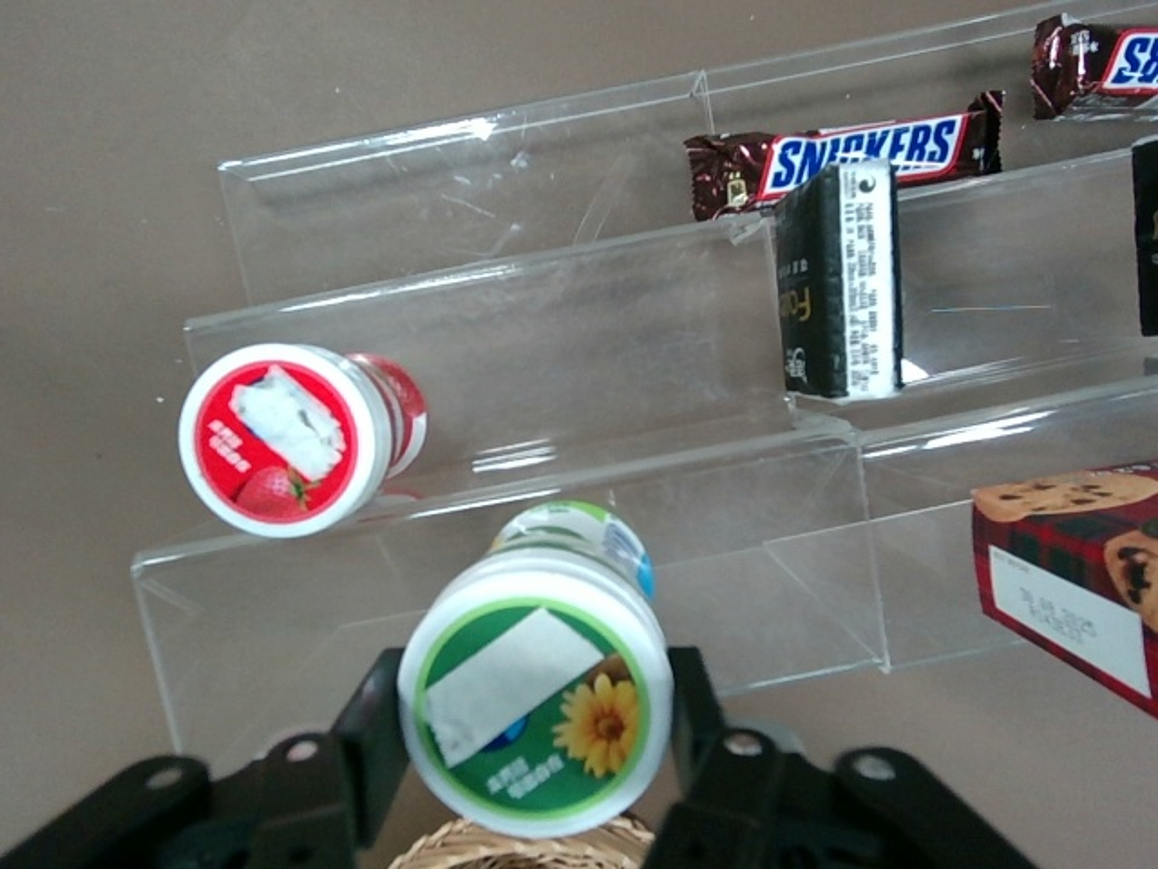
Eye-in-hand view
width across the sunflower: 1.4cm
the sunflower camera range: 13.2cm
